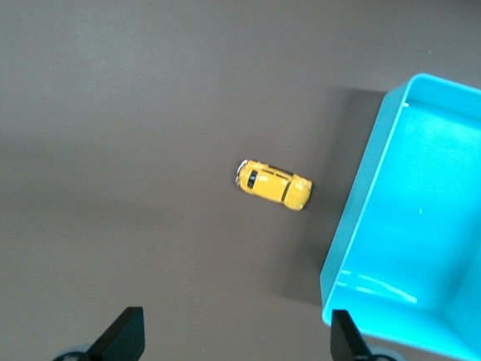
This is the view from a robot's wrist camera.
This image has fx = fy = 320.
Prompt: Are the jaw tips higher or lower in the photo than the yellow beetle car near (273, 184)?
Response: In the photo, the jaw tips appear lower than the yellow beetle car near (273, 184).

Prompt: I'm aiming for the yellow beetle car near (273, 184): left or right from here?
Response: Pretty sure it's right.

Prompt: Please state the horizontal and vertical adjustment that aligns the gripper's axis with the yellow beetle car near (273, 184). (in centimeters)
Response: The gripper should go 3.0 centimeters to the right and 4.9 centimeters up.

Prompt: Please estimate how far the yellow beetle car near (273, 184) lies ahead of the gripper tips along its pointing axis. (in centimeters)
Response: 28.8 centimeters from the fingertips.

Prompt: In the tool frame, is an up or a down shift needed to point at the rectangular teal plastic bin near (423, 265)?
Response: Go down.

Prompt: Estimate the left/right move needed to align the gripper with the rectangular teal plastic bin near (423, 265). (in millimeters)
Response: It comes to 268 millimeters to the right.

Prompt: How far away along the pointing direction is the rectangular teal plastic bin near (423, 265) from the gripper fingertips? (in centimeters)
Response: Close to 32.4 centimeters.

